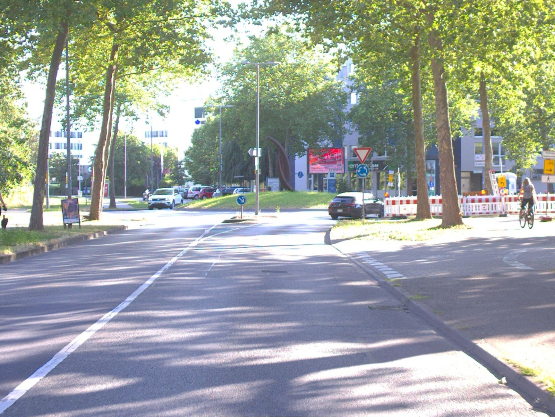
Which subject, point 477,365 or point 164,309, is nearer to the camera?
point 477,365

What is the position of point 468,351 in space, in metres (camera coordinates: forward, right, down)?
(11.66, 1.87, 1.39)

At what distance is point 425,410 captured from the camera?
823cm

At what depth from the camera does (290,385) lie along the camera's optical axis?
29.8 ft

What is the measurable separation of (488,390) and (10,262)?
56.3ft

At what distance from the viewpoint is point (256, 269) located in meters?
22.0

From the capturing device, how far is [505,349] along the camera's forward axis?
1124 centimetres

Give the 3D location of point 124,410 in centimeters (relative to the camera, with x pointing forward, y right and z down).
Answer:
(796, -103, 134)

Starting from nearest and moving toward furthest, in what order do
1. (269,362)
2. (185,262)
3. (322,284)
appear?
(269,362) < (322,284) < (185,262)

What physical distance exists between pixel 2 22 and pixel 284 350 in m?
27.9

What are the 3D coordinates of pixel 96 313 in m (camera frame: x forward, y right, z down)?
(14.17, -2.16, 1.25)

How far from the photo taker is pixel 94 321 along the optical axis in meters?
13.3

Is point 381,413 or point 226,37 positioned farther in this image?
point 226,37

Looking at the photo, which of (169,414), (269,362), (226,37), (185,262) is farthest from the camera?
(226,37)

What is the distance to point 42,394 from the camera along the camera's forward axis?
853 centimetres

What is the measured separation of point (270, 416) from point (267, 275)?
514 inches

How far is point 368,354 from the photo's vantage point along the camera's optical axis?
36.6 feet

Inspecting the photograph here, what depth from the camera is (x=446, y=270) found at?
70.1ft

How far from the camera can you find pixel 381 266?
23573 millimetres

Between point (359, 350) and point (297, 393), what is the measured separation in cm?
275

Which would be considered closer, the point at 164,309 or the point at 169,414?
the point at 169,414

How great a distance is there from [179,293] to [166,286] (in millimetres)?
1057

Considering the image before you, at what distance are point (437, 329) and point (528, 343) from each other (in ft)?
6.79
